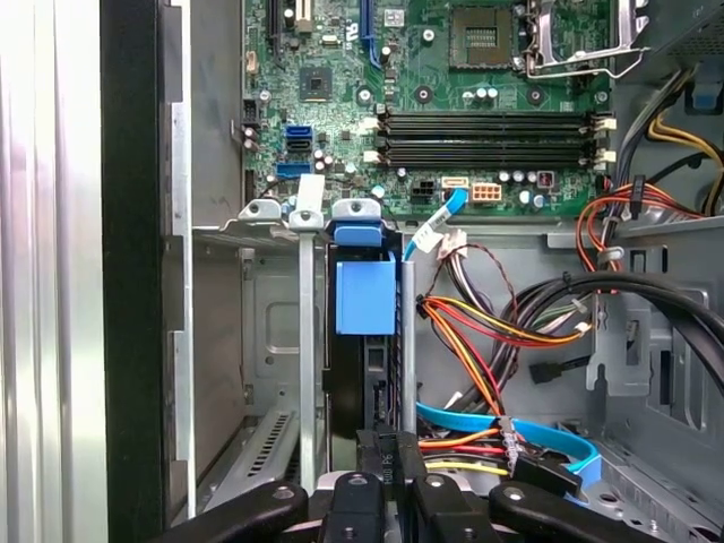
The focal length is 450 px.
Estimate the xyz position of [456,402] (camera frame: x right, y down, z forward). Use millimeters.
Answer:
(52, 68, 245)

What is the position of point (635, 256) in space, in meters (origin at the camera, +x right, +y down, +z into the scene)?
(0.168, -0.013, 0.272)

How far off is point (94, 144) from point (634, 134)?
0.367 meters

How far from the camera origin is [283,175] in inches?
11.57

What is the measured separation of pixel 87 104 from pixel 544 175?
0.320 metres

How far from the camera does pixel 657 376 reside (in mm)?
305

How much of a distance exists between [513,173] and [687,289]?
0.391 ft

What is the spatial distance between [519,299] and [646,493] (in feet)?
0.381

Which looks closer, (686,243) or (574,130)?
(686,243)

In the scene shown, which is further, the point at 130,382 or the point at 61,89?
the point at 61,89

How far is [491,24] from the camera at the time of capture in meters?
0.295

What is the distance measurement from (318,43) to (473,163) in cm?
13.0

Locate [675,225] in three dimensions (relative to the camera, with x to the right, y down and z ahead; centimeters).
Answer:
(16.1, -2.7, 22.7)

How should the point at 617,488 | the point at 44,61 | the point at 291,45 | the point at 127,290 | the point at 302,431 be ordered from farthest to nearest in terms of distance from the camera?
the point at 44,61, the point at 291,45, the point at 617,488, the point at 302,431, the point at 127,290

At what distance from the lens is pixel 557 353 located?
0.315m

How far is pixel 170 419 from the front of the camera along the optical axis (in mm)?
148

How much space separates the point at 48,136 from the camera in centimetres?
31.5

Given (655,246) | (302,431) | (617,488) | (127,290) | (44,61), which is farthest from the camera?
(44,61)

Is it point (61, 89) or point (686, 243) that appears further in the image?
point (61, 89)

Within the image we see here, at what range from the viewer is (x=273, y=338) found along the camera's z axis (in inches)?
12.40

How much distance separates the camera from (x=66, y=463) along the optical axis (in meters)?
0.321

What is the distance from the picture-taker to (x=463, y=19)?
0.967 ft

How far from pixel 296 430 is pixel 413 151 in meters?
0.190
